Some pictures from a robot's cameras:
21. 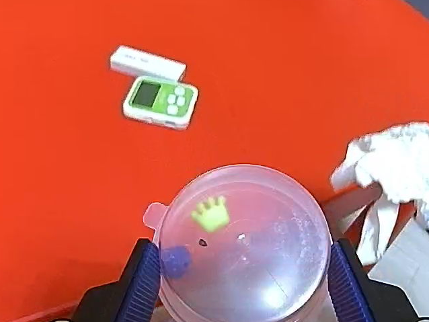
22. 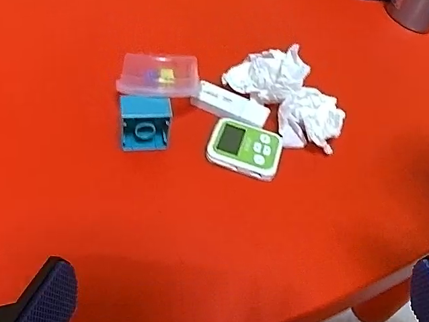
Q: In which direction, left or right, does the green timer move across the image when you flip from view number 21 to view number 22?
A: Right.
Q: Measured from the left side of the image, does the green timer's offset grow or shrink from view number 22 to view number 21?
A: Shrink.
